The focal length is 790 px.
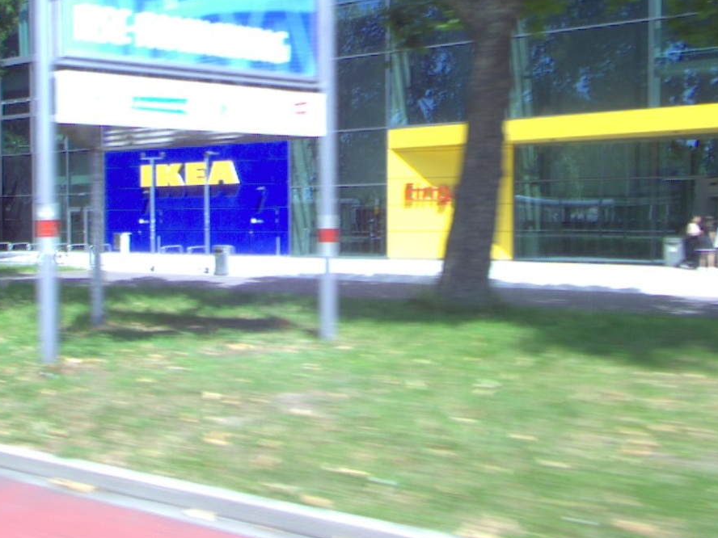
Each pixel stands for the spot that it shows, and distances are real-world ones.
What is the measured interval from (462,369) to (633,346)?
8.79ft

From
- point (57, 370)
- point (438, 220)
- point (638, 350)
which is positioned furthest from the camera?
point (438, 220)

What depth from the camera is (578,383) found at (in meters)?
7.02

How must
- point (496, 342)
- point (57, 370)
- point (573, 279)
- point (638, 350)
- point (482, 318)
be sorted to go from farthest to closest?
point (573, 279) → point (482, 318) → point (496, 342) → point (638, 350) → point (57, 370)

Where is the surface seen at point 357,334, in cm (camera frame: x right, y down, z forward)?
(-3, 75, 951)

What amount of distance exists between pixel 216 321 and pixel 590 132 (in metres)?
20.8

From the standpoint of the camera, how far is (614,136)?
1134 inches

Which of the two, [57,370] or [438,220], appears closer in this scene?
[57,370]

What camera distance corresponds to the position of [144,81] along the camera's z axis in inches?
292

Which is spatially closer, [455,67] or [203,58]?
[203,58]

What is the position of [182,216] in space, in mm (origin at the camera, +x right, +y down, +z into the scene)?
(-8466, -2384, 37190)

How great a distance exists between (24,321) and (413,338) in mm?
4923

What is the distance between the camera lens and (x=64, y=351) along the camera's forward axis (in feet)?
25.4

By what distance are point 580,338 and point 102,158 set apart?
6224 millimetres

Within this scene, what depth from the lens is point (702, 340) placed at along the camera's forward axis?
969 centimetres

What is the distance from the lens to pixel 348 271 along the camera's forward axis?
91.7 feet

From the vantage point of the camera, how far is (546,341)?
30.6ft

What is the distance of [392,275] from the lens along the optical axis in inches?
1027

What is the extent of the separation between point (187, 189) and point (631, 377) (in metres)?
31.9

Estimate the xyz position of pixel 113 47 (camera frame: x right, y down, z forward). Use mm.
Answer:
(-2318, -2022, 7212)

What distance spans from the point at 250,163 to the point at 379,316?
24.9 metres

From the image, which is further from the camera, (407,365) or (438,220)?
(438,220)

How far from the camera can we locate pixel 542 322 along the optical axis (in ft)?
36.1
